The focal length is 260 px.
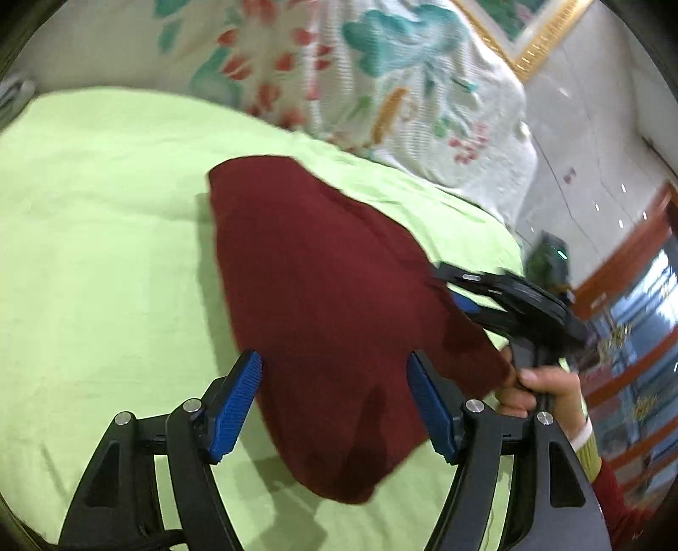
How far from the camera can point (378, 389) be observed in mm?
141

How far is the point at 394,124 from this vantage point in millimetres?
383

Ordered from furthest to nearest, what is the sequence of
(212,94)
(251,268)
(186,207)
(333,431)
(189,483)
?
1. (212,94)
2. (186,207)
3. (251,268)
4. (333,431)
5. (189,483)

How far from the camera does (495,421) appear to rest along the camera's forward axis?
0.06 m

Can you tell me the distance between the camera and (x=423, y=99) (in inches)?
14.38

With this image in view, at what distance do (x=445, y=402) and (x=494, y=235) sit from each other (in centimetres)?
68.4

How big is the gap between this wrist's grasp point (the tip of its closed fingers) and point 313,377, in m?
0.02

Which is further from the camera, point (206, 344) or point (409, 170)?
point (409, 170)

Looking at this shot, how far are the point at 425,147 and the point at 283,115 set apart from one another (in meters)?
0.28

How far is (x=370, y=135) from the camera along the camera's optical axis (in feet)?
1.26

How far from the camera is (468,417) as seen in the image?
0.07 m

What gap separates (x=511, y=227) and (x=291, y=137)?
0.78 m

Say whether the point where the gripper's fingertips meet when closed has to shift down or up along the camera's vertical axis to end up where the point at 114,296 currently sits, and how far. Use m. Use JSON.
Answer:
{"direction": "up", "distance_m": 0.025}

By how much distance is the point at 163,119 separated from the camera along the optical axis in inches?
9.07

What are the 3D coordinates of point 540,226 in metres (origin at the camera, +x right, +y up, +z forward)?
(1.212, 0.333, 1.146)

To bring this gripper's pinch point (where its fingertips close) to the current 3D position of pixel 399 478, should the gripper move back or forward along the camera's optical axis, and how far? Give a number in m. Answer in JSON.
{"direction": "forward", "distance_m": 0.055}

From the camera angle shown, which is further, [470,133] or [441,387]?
[470,133]

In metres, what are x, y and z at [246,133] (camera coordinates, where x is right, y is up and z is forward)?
(-0.117, 0.204, 0.304)

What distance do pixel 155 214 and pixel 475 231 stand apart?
61.2 cm

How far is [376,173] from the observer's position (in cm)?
43.5

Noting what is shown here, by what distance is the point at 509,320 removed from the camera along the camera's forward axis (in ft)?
0.56

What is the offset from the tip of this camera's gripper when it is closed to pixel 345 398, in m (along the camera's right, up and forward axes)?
(0.007, -0.029, 0.005)

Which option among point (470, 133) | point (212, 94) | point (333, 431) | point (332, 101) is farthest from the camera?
point (470, 133)

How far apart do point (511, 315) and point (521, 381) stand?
0.05 m

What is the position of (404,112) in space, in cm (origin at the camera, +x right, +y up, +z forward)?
(12.4, 29.4, 37.3)

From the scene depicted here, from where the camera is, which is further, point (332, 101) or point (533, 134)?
point (533, 134)

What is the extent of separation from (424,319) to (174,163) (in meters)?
0.28
